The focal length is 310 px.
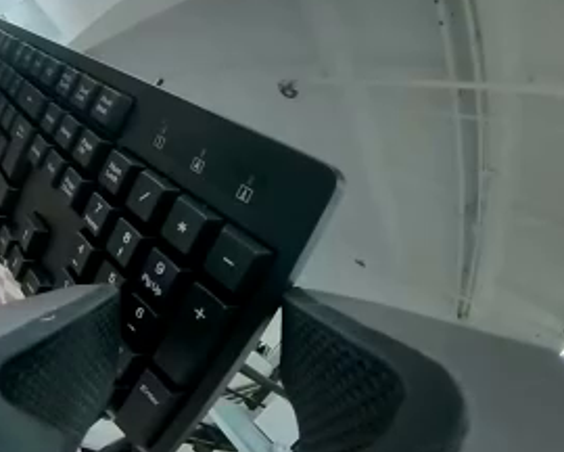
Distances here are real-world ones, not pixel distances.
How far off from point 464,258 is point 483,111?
2.634 m

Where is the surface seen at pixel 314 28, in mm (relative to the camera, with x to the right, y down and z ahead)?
(409, -1906, 2777)

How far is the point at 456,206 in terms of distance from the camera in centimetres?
380.5

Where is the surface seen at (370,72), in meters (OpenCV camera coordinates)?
(0.938, -1.449, 2.916)

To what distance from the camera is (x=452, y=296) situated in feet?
18.598

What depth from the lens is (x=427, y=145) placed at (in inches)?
130.09

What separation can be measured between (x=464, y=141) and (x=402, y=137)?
28.47 inches

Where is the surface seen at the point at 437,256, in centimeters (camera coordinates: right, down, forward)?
(236.4, 52.3, 495.9)

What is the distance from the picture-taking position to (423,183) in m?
3.848

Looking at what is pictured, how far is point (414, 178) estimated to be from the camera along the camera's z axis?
3873mm

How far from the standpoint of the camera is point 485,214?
344.1 centimetres

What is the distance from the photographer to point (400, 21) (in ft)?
7.486

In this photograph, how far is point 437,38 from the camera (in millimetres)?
2236

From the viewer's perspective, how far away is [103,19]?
7.202ft
